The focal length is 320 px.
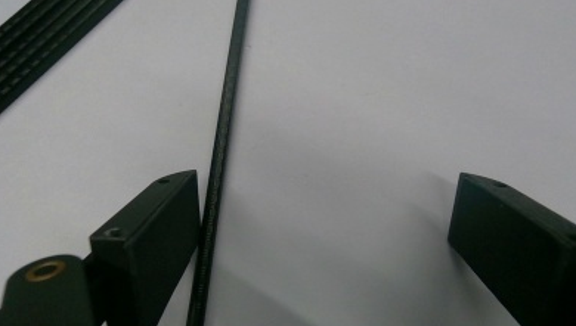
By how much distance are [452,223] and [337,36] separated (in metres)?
0.090

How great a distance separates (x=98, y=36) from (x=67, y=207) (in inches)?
2.98

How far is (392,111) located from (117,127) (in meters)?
0.105

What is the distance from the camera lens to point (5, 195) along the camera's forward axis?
111mm

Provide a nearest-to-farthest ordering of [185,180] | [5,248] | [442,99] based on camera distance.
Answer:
[185,180] → [5,248] → [442,99]

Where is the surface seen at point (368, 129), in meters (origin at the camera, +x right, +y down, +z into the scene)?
(0.031, -0.013, 0.122)

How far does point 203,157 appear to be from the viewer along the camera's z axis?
4.61 inches

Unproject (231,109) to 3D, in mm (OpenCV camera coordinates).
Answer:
(-22, -21, 124)

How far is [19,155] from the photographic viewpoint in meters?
0.117

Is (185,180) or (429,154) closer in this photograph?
(185,180)

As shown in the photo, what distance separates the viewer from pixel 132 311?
62 millimetres

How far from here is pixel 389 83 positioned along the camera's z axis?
0.427 feet

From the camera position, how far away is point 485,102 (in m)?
0.127

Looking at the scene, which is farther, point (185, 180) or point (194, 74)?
point (194, 74)

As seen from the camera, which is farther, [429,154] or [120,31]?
[120,31]

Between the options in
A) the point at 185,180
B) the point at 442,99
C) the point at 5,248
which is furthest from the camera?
the point at 442,99

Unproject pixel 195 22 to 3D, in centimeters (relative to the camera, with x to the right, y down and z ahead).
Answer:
(-4.1, -6.2, 14.2)

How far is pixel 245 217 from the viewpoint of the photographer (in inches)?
4.31

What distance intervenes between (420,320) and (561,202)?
68 mm

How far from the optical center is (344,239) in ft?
0.351

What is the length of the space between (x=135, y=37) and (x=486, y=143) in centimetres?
15.0

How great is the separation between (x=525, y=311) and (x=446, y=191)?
0.176 feet

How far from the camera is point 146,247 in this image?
0.210 ft
